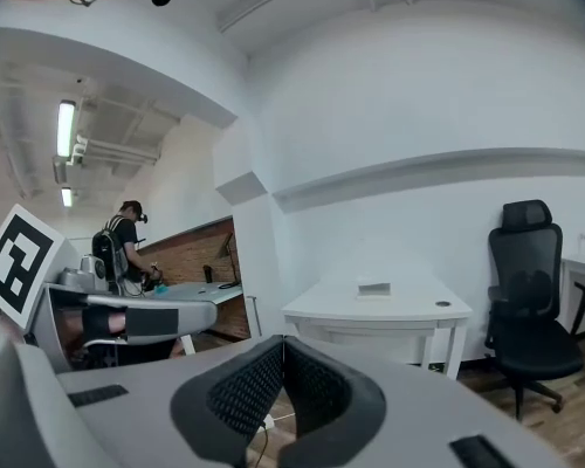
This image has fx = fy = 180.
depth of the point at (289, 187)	126.5 cm.
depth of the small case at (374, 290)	80.2 cm.
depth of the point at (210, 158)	173.9 cm.
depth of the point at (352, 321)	65.3 cm.
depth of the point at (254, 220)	138.3 cm.
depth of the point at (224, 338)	190.5 cm.
